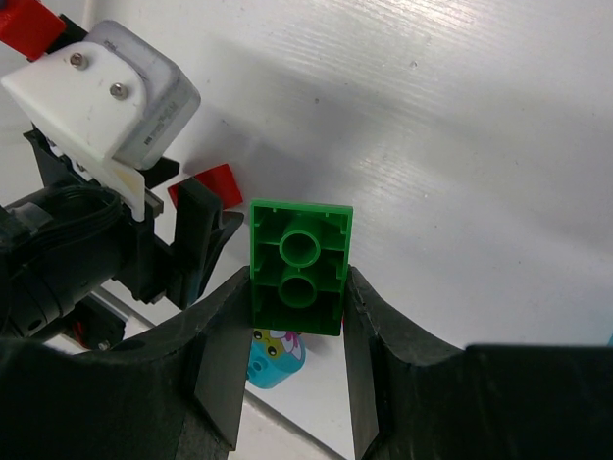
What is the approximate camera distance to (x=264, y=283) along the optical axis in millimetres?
126

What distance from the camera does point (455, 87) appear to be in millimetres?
206

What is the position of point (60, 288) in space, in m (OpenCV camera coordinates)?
(-0.114, 0.027, 0.178)

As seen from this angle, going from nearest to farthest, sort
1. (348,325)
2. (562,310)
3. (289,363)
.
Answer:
(348,325) → (562,310) → (289,363)

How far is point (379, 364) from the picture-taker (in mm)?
64

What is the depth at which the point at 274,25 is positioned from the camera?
0.24m

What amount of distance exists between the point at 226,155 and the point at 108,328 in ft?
0.89

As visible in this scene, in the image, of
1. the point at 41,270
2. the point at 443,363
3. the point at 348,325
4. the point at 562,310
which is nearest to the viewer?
the point at 443,363

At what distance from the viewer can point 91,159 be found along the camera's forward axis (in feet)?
0.48

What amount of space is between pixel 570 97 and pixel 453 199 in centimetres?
7.6

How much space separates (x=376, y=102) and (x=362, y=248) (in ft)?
0.32

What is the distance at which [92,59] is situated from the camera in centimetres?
13.6

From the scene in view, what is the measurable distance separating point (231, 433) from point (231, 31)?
24.2 centimetres

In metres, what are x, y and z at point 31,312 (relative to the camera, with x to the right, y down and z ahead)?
(-0.121, 0.036, 0.170)

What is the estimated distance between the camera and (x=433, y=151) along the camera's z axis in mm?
222

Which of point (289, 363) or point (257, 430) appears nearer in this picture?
point (289, 363)

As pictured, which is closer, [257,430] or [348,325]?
[348,325]

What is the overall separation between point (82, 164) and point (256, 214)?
0.297 ft

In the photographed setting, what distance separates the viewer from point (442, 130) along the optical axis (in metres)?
0.22

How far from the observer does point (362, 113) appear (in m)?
0.23

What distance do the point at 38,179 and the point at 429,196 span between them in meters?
0.34

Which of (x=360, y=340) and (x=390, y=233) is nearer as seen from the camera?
(x=360, y=340)

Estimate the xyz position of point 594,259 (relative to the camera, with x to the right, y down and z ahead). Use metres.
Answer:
(0.155, 0.016, 0.202)
